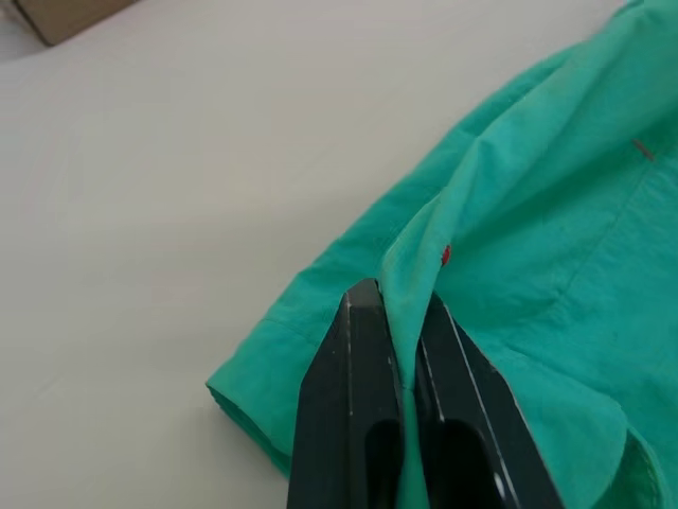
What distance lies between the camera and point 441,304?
71 mm

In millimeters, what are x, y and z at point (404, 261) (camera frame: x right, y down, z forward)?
(12, 2, 79)

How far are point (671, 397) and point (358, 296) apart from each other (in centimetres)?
8.5

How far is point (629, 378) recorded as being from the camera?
0.333 feet

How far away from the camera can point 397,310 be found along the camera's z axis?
2.75 inches

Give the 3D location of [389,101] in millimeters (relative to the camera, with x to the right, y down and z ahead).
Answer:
(31, -92, 252)

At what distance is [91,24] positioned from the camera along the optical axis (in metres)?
0.385

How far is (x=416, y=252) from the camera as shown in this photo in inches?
3.15

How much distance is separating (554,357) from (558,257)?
28 mm

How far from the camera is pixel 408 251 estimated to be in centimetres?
8.1

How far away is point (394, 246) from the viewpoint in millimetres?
82

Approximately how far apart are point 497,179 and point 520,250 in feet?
0.082

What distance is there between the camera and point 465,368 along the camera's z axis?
6.2cm

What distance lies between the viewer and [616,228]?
0.120 metres

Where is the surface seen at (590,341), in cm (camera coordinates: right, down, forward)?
(6.5, 2.3, 10.6)

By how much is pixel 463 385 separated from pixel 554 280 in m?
0.066

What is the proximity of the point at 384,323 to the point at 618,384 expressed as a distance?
73mm
